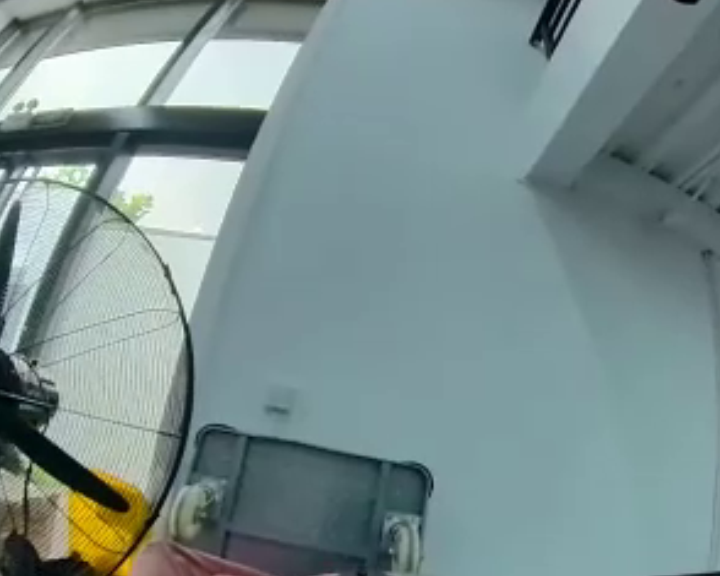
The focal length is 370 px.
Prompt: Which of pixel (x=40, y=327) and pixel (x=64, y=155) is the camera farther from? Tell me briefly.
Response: Pixel (x=64, y=155).

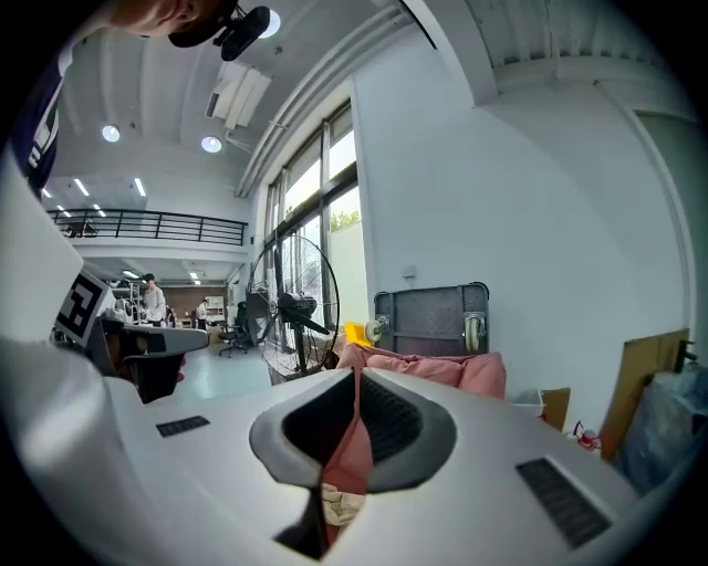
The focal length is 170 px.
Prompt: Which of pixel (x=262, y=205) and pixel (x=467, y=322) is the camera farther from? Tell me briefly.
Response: Pixel (x=262, y=205).

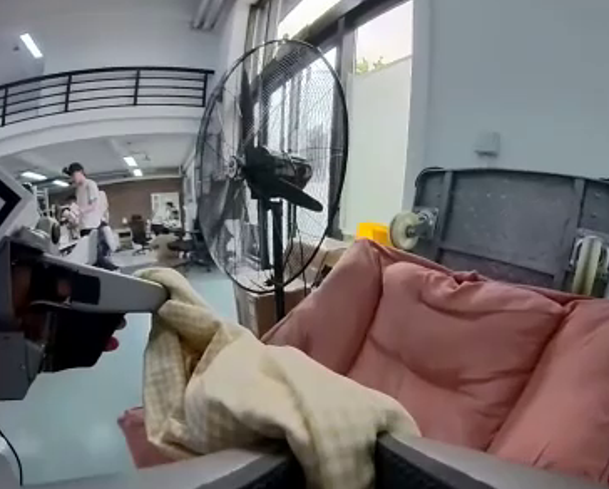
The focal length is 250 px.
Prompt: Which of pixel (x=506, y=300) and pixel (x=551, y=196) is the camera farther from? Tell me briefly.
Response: Pixel (x=551, y=196).

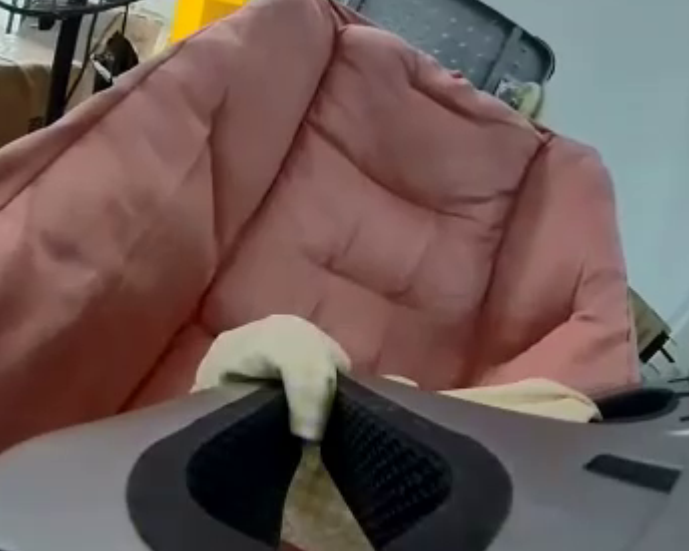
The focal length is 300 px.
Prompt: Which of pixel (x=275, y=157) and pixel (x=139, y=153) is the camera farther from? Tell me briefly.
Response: Pixel (x=275, y=157).

